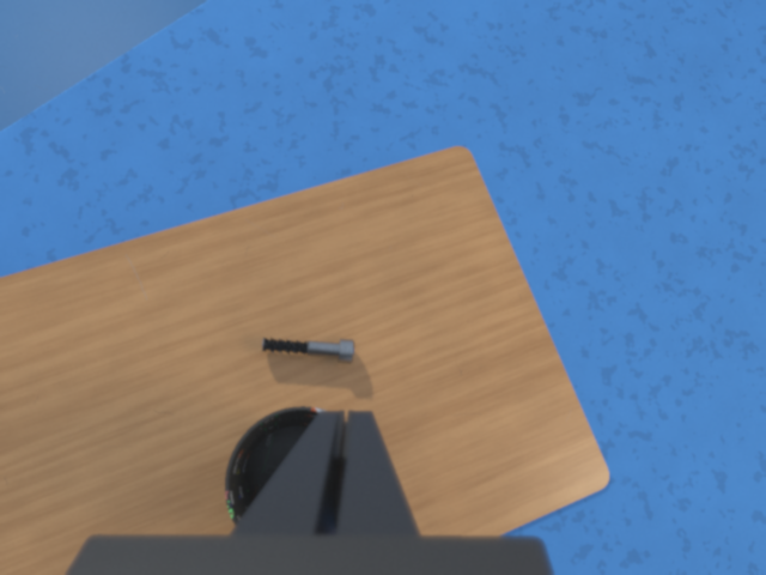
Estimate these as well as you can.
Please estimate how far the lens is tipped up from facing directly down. 17 deg.
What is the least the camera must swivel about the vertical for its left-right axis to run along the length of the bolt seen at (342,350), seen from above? 3 deg.
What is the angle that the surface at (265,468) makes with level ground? 0 deg.
